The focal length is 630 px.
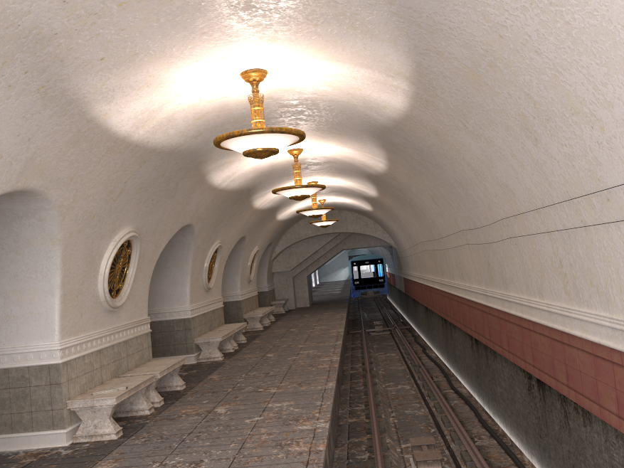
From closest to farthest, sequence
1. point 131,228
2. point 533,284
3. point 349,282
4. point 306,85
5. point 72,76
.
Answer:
point 72,76 → point 533,284 → point 306,85 → point 131,228 → point 349,282

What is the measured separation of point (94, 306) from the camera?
8.68 m

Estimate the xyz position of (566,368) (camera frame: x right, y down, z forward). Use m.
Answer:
(2.51, 1.33, 6.21)

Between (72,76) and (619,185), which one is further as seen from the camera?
(72,76)

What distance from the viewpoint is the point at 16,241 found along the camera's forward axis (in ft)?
24.0

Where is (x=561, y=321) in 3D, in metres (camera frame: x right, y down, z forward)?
(2.44, 0.86, 6.14)

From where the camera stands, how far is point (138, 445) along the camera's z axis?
23.7ft

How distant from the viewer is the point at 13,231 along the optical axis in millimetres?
7179

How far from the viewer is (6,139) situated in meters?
5.39

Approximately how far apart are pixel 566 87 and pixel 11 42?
380cm

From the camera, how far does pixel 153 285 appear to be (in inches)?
537

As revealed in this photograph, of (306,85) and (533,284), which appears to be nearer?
(533,284)

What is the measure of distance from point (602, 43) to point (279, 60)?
12.6 ft

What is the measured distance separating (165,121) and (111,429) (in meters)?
3.74

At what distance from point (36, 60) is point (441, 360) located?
45.0 feet

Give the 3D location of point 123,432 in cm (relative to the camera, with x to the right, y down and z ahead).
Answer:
(-234, 247, 792)

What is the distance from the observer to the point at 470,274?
1074 centimetres

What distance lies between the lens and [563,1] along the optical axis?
328 cm

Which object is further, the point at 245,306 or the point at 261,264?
the point at 261,264

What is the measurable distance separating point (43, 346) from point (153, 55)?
3.93m

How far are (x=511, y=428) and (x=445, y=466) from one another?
4.13 ft

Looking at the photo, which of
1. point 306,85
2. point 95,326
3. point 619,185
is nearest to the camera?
point 619,185

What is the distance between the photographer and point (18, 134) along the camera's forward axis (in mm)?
5487
